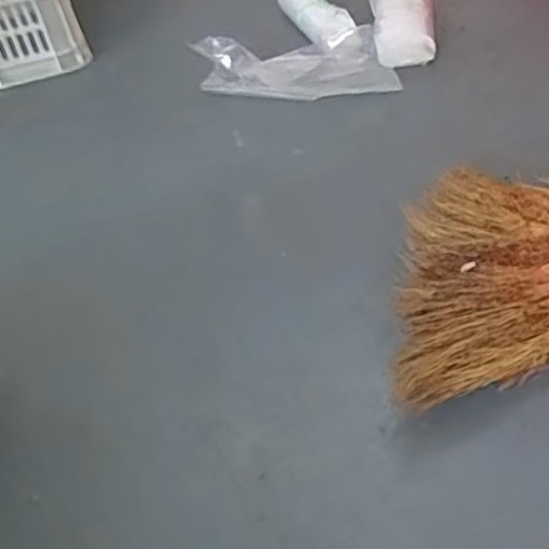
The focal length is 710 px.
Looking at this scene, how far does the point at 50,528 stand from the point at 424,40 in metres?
0.86

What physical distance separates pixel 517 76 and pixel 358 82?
23.8 centimetres

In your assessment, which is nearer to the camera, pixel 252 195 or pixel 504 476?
pixel 504 476

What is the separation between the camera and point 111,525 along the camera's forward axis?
20.43 inches

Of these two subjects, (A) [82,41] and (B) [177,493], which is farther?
(A) [82,41]

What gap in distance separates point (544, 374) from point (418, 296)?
0.12 meters

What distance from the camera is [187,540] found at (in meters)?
0.50

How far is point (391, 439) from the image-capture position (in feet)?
1.73

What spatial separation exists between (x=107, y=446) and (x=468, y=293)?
0.31 meters

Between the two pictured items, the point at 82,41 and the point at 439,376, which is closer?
the point at 439,376

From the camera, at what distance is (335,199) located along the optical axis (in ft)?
3.27

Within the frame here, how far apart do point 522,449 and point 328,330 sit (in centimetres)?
21.4

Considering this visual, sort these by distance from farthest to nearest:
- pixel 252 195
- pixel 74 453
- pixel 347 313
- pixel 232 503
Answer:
pixel 252 195 → pixel 347 313 → pixel 74 453 → pixel 232 503

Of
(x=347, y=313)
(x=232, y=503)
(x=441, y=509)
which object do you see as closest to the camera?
(x=441, y=509)

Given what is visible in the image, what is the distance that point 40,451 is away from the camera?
578mm

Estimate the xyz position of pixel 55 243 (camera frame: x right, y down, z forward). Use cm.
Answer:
(-31.0, -4.4, 108.7)

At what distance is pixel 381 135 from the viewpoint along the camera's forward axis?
98.6 centimetres

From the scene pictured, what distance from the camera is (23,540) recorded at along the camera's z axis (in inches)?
20.47

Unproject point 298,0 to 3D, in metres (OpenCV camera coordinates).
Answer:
(0.050, -0.507, 1.326)

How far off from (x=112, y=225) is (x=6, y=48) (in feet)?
1.32

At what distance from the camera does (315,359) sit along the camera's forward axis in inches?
24.10

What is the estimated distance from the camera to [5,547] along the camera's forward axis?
517 mm

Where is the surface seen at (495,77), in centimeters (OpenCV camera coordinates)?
(33.2, -29.5, 102.5)
